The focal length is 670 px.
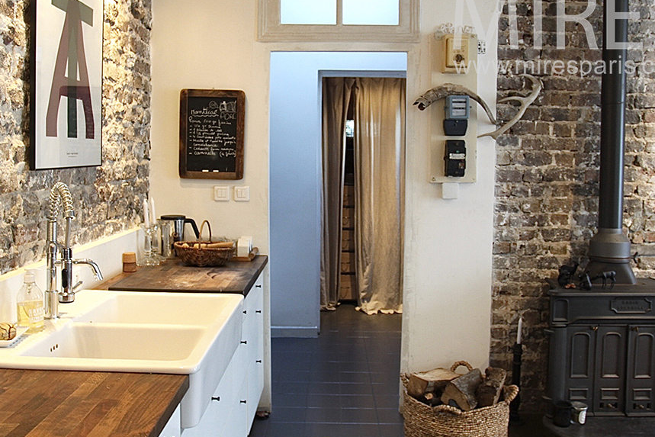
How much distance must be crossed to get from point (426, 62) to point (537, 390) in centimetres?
205

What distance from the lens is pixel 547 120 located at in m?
3.87

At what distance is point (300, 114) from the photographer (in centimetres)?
550

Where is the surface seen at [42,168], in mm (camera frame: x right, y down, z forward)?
(-1054, -183, 2458)

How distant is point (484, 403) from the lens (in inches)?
137

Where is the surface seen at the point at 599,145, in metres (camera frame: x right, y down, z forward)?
(1.59, -0.43, 3.88)

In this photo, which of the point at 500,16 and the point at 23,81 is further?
the point at 500,16

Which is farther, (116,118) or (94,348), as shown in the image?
(116,118)

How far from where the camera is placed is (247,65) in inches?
152

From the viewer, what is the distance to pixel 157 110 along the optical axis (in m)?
3.92

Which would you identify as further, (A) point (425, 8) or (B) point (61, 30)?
(A) point (425, 8)

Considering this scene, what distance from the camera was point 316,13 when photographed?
397cm

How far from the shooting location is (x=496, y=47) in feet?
12.6

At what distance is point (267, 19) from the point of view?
383 cm

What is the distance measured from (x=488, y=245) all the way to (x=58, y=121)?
8.07ft

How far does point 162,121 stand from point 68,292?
1.77m

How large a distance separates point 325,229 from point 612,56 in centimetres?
338

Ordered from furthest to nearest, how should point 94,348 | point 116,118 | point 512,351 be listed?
point 512,351 → point 116,118 → point 94,348

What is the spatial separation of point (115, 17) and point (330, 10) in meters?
1.29

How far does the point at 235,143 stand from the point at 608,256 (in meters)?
2.19

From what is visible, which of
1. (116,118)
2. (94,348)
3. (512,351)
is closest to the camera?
(94,348)

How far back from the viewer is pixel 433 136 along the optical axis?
3.85 meters

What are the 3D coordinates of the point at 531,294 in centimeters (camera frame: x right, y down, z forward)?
(121, 45, 395)
